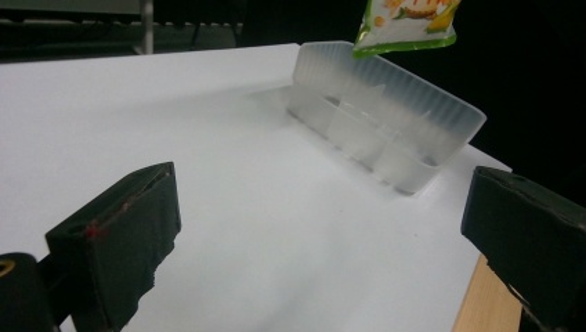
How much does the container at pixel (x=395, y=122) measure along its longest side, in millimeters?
Best guess, 240 mm.
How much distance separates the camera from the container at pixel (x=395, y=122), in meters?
The camera is 0.462 m from the container at pixel (x=395, y=122).
